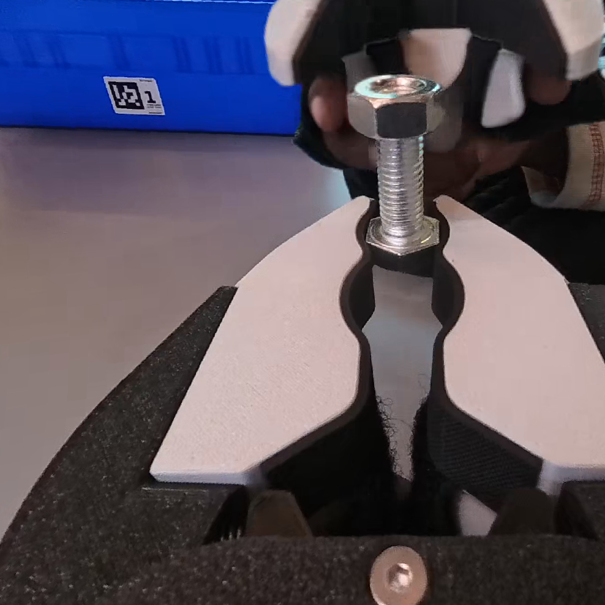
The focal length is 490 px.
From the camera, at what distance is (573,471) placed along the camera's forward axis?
61mm

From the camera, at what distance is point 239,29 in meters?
0.342

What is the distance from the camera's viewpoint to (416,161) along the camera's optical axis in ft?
0.311

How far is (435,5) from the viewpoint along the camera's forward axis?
0.164 meters

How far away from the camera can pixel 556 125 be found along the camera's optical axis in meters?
0.136

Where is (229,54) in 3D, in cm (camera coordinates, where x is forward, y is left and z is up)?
(35.8, 4.9, 18.5)

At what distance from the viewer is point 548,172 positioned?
9.33 inches

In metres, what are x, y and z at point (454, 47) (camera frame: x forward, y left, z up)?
(0.170, -0.059, 0.099)

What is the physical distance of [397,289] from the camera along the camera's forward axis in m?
0.252

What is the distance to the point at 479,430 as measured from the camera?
68mm

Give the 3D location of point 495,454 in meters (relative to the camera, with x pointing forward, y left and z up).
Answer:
(0.066, -0.027, -0.020)

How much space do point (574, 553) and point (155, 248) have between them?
0.279 m

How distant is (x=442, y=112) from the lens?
0.088 metres
